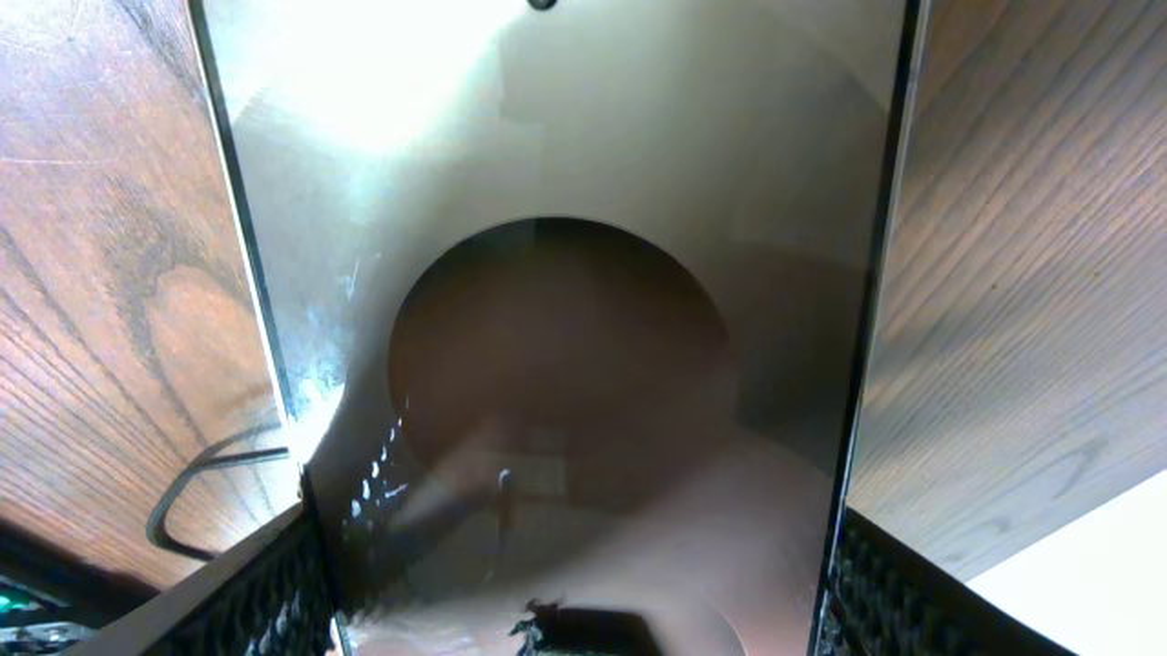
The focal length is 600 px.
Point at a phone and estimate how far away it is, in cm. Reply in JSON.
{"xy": [566, 188], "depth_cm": 7.7}
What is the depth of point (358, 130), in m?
0.07
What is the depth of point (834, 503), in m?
0.09
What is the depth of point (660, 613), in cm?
9.5
